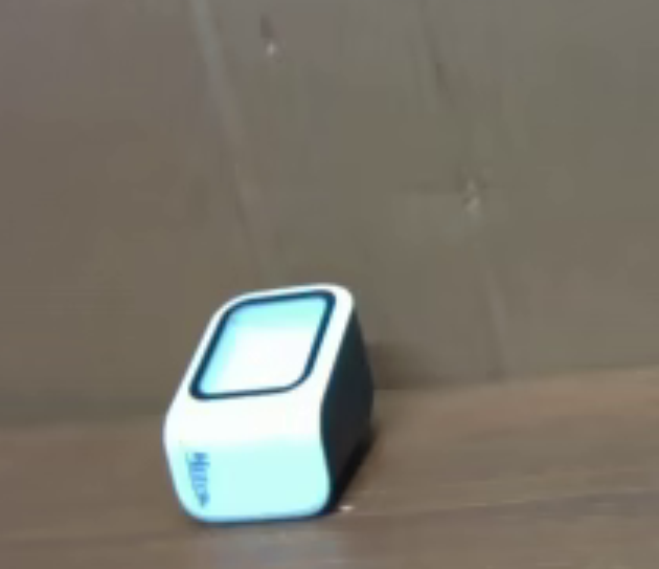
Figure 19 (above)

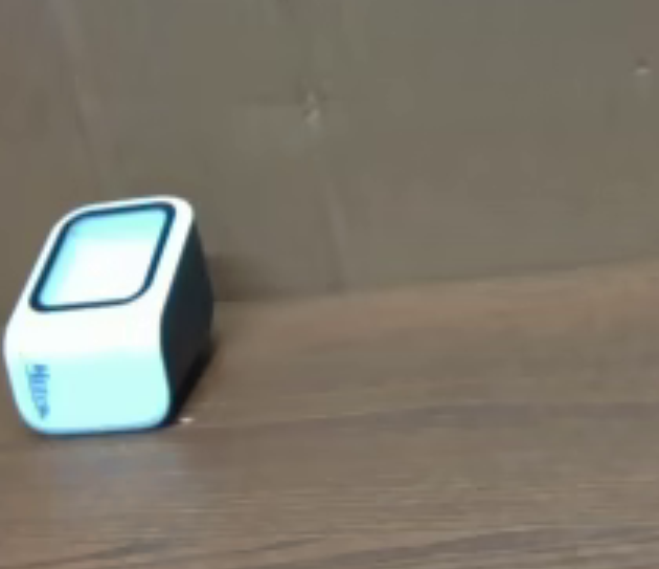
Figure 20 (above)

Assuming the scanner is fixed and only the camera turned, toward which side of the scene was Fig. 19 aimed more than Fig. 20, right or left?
left
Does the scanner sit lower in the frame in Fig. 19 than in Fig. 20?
yes
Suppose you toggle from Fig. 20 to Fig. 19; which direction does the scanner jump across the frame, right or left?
right
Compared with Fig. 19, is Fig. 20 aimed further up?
no
